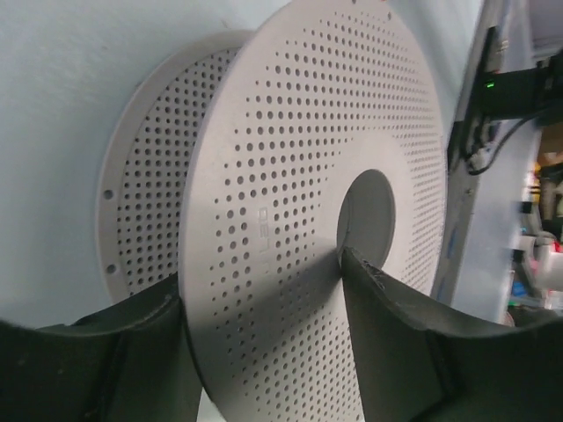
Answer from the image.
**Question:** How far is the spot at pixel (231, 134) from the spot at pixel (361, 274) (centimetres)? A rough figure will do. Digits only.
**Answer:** 6

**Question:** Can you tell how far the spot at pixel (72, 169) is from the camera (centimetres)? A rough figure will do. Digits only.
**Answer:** 13

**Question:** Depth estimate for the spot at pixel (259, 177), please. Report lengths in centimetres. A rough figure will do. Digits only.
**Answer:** 11

